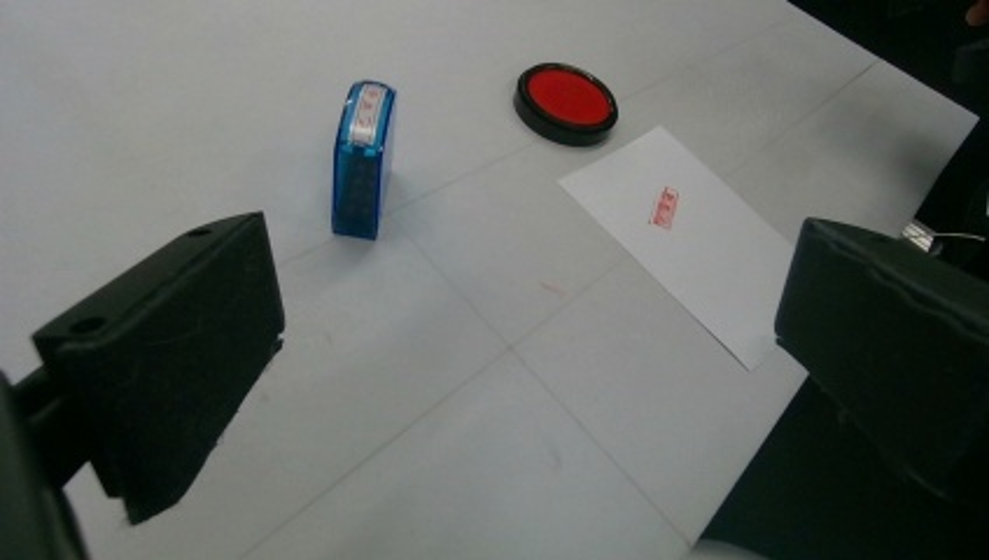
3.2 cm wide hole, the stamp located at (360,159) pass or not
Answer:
yes
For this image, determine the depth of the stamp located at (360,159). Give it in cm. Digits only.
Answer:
20.7
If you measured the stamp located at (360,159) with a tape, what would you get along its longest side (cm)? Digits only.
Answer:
7.0
